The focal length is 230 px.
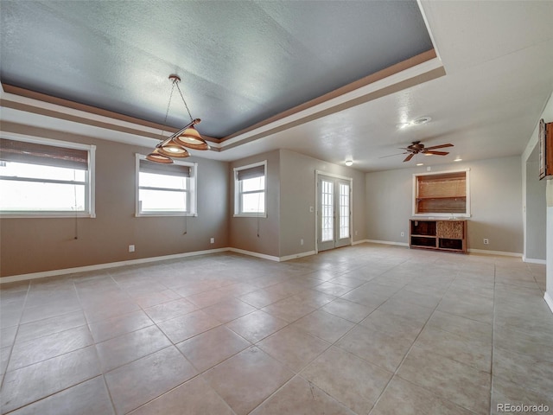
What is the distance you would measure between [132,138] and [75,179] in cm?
125

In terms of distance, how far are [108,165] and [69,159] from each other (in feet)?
1.86

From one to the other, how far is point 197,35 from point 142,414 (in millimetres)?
3011

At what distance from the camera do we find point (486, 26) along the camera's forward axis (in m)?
1.75

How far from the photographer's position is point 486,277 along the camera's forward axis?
12.4 ft

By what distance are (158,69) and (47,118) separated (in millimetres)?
2170

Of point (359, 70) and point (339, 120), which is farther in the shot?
point (339, 120)

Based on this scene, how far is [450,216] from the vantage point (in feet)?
21.5

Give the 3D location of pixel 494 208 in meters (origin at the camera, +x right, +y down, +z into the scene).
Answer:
(5.68, 0.03, 5.88)

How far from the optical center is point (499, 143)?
461 centimetres

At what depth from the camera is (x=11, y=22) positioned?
208 cm

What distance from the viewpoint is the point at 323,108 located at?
10.9ft

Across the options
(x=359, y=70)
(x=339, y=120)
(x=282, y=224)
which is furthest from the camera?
(x=282, y=224)

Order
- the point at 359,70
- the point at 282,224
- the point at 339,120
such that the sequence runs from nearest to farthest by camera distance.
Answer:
the point at 359,70 → the point at 339,120 → the point at 282,224

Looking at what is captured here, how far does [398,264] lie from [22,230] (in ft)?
22.5

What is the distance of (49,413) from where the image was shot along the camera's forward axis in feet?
4.17

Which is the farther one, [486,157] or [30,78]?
[486,157]

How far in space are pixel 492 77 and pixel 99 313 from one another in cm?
493

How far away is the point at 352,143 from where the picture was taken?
4.68 meters

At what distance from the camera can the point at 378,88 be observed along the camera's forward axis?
2770 millimetres

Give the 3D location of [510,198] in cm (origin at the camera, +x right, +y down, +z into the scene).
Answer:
(586, -23, 566)

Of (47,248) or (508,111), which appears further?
(47,248)

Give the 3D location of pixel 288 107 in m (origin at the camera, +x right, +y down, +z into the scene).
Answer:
(0.19, -1.66, 3.75)
